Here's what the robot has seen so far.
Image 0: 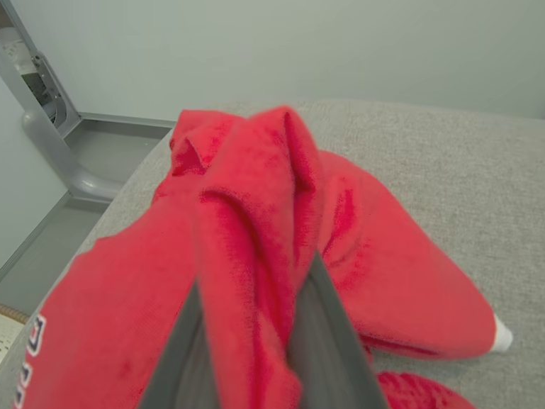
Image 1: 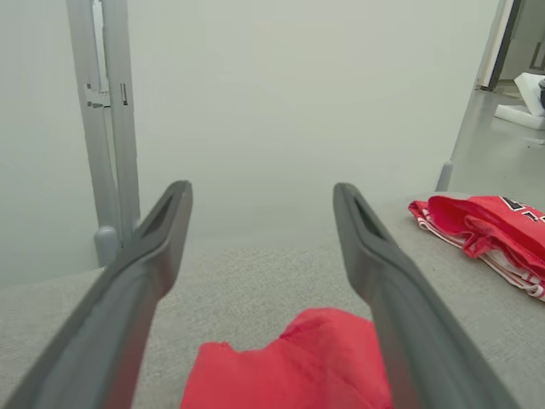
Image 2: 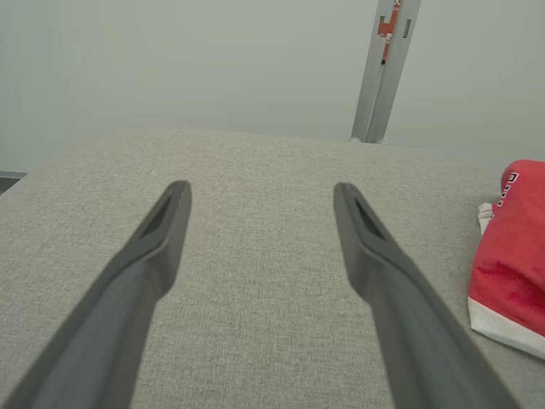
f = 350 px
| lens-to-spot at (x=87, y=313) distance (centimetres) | 6.5 |
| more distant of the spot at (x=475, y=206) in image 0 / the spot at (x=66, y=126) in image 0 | spot at (x=66, y=126) in image 0 |
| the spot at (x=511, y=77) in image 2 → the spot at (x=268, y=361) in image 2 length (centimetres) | 79.6 |
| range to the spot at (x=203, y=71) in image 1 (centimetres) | 59.4 |
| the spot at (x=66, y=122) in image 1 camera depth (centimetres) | 52.2 |
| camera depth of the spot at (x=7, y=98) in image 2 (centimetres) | 74.8 |
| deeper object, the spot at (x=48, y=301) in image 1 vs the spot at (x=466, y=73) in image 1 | spot at (x=466, y=73) in image 1 |
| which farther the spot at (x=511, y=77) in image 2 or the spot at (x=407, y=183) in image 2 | spot at (x=511, y=77) in image 2 |
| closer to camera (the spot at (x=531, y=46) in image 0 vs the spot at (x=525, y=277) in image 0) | spot at (x=525, y=277) in image 0 |
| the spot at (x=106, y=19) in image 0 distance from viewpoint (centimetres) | 57.9 |
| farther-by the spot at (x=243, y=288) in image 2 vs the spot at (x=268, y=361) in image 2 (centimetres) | 3.7 |
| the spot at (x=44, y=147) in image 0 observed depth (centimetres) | 54.4 |
